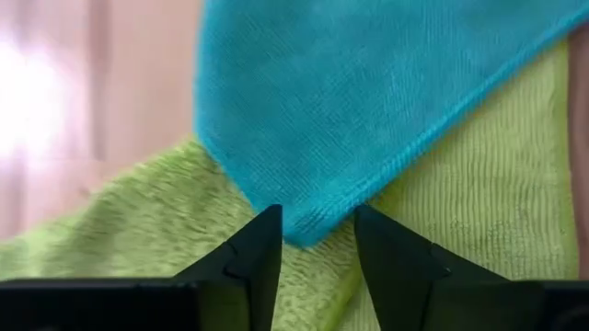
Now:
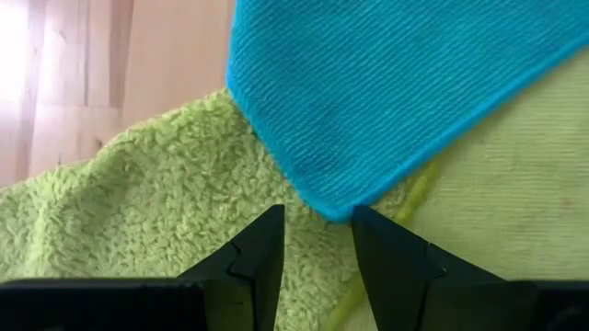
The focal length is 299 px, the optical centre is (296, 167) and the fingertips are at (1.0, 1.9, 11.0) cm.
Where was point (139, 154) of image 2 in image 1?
[121, 203]
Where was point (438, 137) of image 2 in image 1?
[394, 160]
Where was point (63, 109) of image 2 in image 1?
[51, 162]
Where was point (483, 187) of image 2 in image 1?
[443, 205]
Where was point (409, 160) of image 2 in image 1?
[368, 183]
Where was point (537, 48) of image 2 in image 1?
[477, 70]
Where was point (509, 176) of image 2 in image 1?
[466, 193]
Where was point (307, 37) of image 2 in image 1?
[264, 80]
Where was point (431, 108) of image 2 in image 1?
[384, 133]
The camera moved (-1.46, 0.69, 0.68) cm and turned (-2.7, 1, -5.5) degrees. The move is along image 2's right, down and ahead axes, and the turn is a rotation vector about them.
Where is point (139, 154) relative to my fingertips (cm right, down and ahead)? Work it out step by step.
Match in image 1: (121, 203)
Lens distortion: small
Corrected for the turn = (121, 203) rotated by (2.7, -1, 5.5) degrees = (113, 172)
Shift in x = 113 − 139 = -26 px
Pixels from centre = 113 − 296 = -183 px
Depth = (focal length × move right − pixels from centre × move ahead) / shift = (299 × (-1.46) − (-183) × 0.68) / (-26) = (-436.54 − (-124.44)) / (-26) = -312.1 / (-26) = 12.0 cm
Right of the camera = (x − centre x) × depth / focal length = (139 − 296) × 12.0 / 299 = -6.3 cm
Down from the camera = (y − centre y) × depth / focal length = (154 − 167) × 12.0 / 299 = -0.5 cm
From the fingertips = (right, down, depth) − fingertips = (-6.3, -0.5, 12.0) − (1.0, 1.9, 11.0) = (-7.3, -2.4, 1.0) cm
Between the fingers? no
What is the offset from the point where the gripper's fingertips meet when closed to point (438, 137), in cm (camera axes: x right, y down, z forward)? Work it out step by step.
Match in image 1: (394, 160)
Lens distortion: small
Corrected for the turn = (394, 160) rotated by (2.7, -1, 5.5) degrees = (389, 155)
Shift in x = 389 − 438 = -49 px
Pixels from centre = 389 − 296 = 93 px
Depth = (focal length × move right − pixels from centre × move ahead) / shift = (299 × (-1.46) − 93 × 0.68) / (-49) = (-436.54 − 63.24) / (-49) = -499.78 / (-49) = 10.2 cm
Right of the camera = (x − centre x) × depth / focal length = (438 − 296) × 10.2 / 299 = 4.8 cm
Down from the camera = (y − centre y) × depth / focal length = (137 − 167) × 10.2 / 299 = -1.0 cm
From the fingertips = (right, down, depth) − fingertips = (4.8, -1.0, 10.2) − (1.0, 1.9, 11.0) = (3.8, -2.9, -0.8) cm
Between the fingers? no
